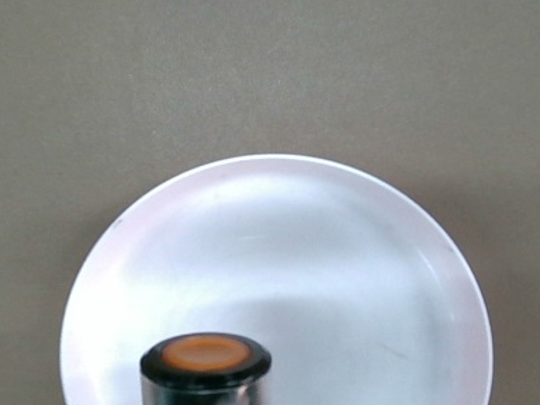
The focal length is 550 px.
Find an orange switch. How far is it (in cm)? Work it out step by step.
Pixel: (204, 395)
Opposite edges: (141, 384), (265, 384)
Apparent size = 265 − 141 = 124 px
Real size ≈ 3.1 cm
Depth = focal length × real size ÷ apparent size = 550 × 3.1 ÷ 124 = 13.8 cm
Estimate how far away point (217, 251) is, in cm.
23.8
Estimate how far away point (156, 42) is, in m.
0.228
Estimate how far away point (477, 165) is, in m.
0.230
